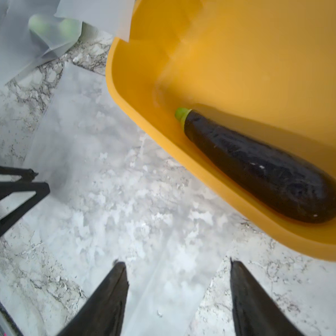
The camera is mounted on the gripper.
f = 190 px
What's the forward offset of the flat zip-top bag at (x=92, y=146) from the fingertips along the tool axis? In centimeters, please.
19.3 cm.
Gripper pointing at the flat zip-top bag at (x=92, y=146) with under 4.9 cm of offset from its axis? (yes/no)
No.
